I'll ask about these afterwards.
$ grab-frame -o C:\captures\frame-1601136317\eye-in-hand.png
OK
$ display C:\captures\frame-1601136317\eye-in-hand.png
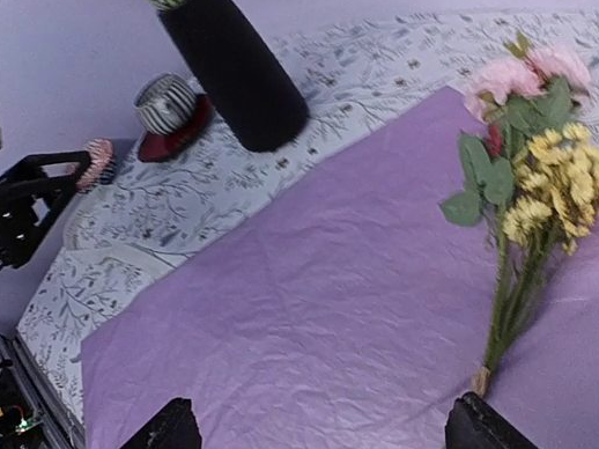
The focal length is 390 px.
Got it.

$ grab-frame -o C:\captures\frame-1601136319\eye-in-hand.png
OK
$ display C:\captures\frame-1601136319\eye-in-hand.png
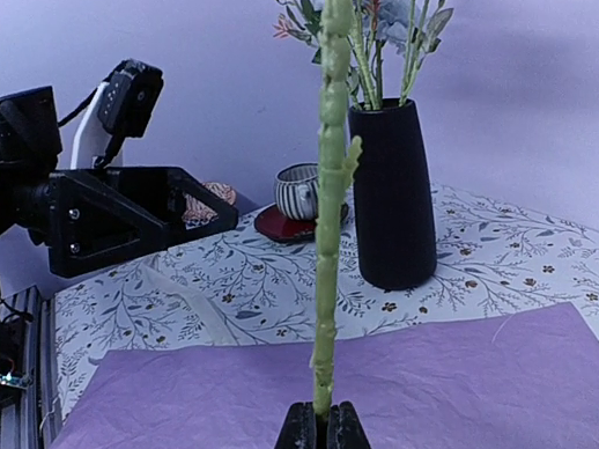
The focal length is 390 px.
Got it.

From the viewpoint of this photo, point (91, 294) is 22.3 in away.
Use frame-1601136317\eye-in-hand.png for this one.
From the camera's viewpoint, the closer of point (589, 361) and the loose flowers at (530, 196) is point (589, 361).
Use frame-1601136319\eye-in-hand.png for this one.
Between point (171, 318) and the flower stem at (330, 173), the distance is 18.2 in.
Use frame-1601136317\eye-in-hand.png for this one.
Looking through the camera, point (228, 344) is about 13.3 in away.
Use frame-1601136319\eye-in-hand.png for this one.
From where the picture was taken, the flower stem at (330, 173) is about 2.8 in away.
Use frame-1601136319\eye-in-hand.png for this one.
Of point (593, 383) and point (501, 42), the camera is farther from point (501, 42).
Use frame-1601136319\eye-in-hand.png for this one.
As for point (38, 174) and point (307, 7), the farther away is point (307, 7).
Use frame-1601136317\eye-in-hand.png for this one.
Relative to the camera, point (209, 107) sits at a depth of 23.9 in.
